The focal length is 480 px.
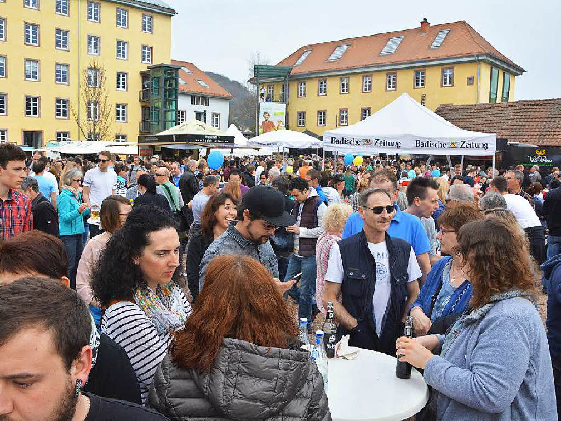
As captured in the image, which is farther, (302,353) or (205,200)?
(205,200)

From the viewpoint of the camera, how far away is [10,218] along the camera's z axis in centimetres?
445

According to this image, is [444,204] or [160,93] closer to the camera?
[444,204]

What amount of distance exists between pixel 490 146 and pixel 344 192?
5545 millimetres

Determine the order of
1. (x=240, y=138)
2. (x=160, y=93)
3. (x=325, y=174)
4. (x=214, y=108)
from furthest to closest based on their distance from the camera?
(x=214, y=108) → (x=160, y=93) → (x=240, y=138) → (x=325, y=174)

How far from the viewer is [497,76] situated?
142 feet

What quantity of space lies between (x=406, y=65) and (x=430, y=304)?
45.1 metres

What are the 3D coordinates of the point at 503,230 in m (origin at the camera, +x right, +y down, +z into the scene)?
(1.01, 0.09, 2.17)

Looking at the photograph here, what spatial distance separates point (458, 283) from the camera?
3.05 meters

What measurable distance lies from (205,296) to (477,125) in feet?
92.7

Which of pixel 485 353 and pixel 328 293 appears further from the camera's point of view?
pixel 328 293

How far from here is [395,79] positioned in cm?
4594

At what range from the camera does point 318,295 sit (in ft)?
16.1

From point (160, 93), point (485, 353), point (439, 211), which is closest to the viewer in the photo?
point (485, 353)

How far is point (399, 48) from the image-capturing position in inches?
1858

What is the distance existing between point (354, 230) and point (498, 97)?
45.0 m

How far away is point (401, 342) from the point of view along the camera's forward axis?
2496 millimetres

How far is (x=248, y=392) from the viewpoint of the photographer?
157cm

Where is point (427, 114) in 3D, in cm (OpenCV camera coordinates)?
(339, -221, 1111)

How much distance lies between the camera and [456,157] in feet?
84.8

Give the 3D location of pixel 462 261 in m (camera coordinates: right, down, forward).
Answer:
(0.88, 0.25, 2.32)

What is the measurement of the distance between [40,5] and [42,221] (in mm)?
43860

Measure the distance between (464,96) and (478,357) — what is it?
43.5 m
